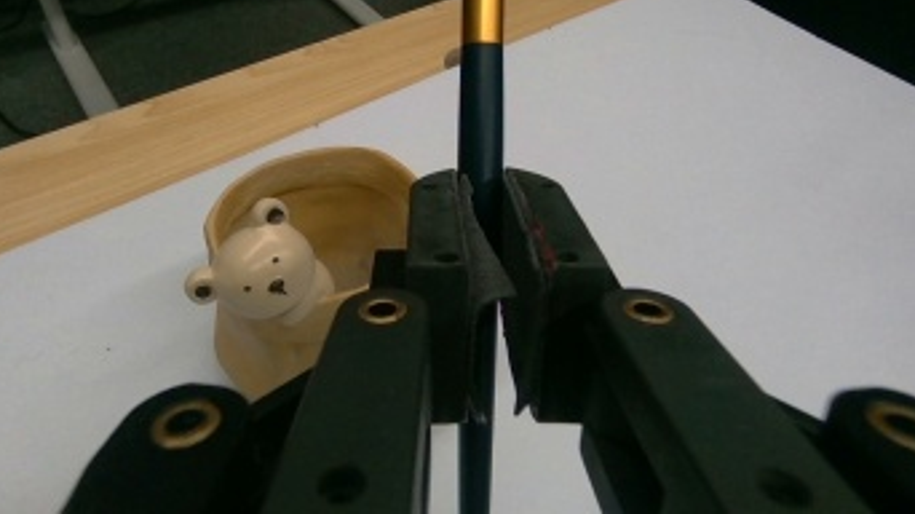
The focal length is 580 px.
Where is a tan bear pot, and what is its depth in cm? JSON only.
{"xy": [271, 285], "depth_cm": 15.6}
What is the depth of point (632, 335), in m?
0.066
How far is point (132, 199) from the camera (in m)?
0.323
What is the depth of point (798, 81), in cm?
41.9
